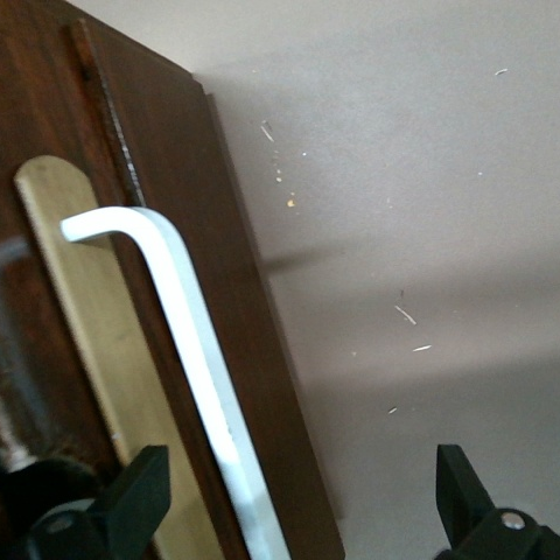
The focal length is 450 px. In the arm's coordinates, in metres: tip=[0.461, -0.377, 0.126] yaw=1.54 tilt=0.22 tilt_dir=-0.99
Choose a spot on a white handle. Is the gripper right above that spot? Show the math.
White handle: at (159, 239)
Spot straight below the gripper: (354, 337)
Gap right in the picture ≈ -0.039 m
Gap up in the picture ≈ 0.081 m
Picture right, in the arm's axes = (cos(yaw), sin(yaw)) = (cos(1.54), sin(1.54)) = (0.031, 1.000)
Picture up, in the arm's axes = (-sin(yaw), cos(yaw)) = (-1.000, 0.031)
Move = gap right * picture right + gap up * picture up = -0.039 * (0.031, 1.000) + 0.081 * (-1.000, 0.031) = (-0.082, -0.036) m
Target = tip + move = (0.461, -0.377) + (-0.082, -0.036) = (0.379, -0.413) m
Length of the move = sqrt((-0.082)^2 + (-0.036)^2) = 0.090 m
Lined up (within 0.02 m)? 0.090 >= 0.02, so no
